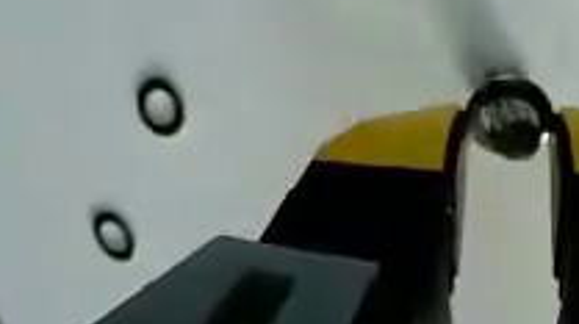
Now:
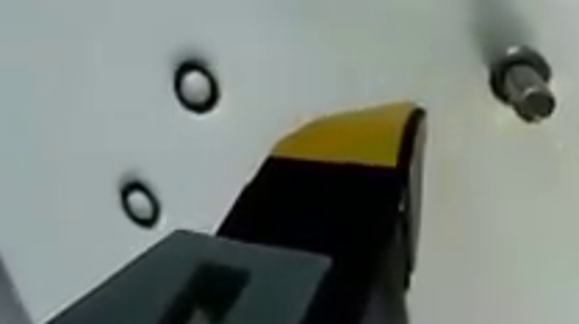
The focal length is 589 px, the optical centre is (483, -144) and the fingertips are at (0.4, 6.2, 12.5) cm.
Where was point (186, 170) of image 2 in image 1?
[155, 199]
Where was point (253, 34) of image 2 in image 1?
[220, 48]
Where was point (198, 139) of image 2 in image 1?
[165, 164]
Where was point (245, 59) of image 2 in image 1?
[211, 75]
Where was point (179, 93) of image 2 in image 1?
[144, 114]
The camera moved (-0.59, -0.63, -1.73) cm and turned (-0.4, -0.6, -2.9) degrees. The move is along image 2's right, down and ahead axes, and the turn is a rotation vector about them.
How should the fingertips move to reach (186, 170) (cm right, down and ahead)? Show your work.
In image 1: (155, 199)
Lens distortion: too large to triangulate
Depth ≈ 16.7 cm
Right of the camera ≈ -10.5 cm
Down from the camera ≈ 11.1 cm
From the fingertips = (right, down, depth) - fingertips = (-10.5, 11.1, 16.7) - (0.4, 6.2, 12.5) = (-10.9, 4.9, 4.2) cm
Would closing now pinch that exact spot? no
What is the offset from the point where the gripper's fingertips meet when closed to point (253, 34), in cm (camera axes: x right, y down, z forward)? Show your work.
In image 1: (220, 48)
Lens distortion: too large to triangulate
Depth ≈ 18.1 cm
Right of the camera ≈ -7.7 cm
Down from the camera ≈ 6.0 cm
From the fingertips = (right, down, depth) - fingertips = (-7.7, 6.0, 18.1) - (0.4, 6.2, 12.5) = (-8.1, -0.2, 5.6) cm
Would closing now pinch that exact spot? no
